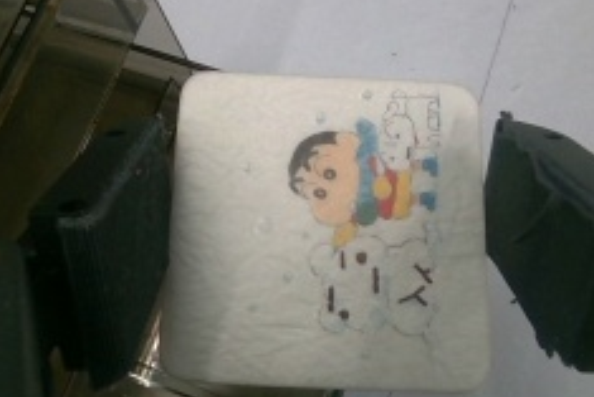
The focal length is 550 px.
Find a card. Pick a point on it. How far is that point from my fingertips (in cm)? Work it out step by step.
Where the fingertips would meet: at (315, 186), depth ≈ 10.8 cm
Card: at (324, 287), depth ≈ 8.6 cm
Forward = object depth − fingertip depth = 8.6 − 10.8 = -2.2 cm
Right of the fingertips ≈ 0.1 cm
Down from the fingertips ≈ 1.7 cm
Straight-line distance = √(forward² + right² + down²) = √((-2.2)² + 0.1² + 1.7²) = 2.8 cm
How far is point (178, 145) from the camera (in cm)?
9.3
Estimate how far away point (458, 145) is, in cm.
9.4
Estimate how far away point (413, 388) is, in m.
0.084
